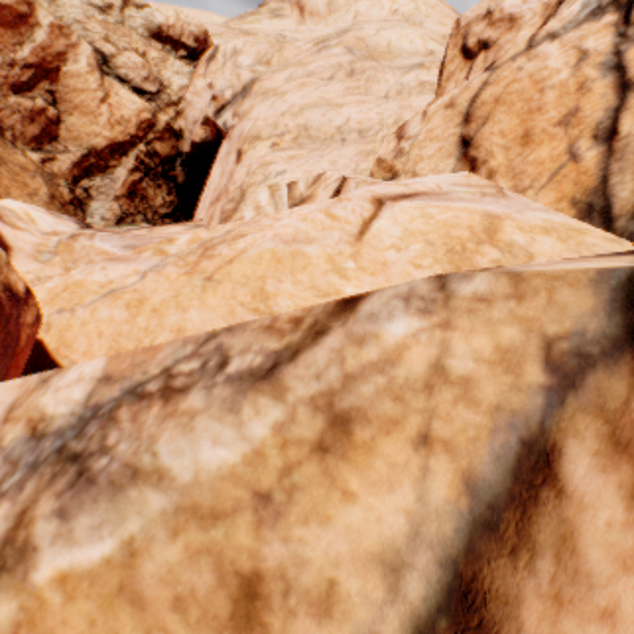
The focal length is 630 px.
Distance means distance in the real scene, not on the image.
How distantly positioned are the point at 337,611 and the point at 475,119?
40.0ft

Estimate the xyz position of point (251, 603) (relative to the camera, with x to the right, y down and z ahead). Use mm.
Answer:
(-345, 1610, 4115)

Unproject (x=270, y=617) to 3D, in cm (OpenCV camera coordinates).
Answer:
(-23, 167, 407)

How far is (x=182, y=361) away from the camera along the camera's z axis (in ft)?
16.8

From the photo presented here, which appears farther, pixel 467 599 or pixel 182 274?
pixel 182 274

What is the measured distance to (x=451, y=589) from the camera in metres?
3.62

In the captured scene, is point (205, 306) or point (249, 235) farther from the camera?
point (249, 235)

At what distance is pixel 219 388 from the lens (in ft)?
15.1

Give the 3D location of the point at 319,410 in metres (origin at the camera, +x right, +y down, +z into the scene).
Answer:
(0.05, 0.56, 4.27)

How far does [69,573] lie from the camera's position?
4.47m

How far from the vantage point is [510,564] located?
11.5 feet

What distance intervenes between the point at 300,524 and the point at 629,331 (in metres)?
2.26

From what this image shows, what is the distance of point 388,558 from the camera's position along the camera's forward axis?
3.82 meters

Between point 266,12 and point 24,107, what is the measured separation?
32.1 meters

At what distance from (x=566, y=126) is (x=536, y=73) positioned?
2208 millimetres

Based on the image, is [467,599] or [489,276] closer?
[467,599]

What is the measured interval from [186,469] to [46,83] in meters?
24.5

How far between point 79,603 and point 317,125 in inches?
662

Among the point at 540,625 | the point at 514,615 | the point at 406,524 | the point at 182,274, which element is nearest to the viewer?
the point at 540,625

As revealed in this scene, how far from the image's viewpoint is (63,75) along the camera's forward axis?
24.8 metres

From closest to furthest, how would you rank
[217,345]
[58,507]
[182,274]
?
[58,507] < [217,345] < [182,274]

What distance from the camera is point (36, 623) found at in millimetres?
4453

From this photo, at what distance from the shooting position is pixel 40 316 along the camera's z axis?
9311mm
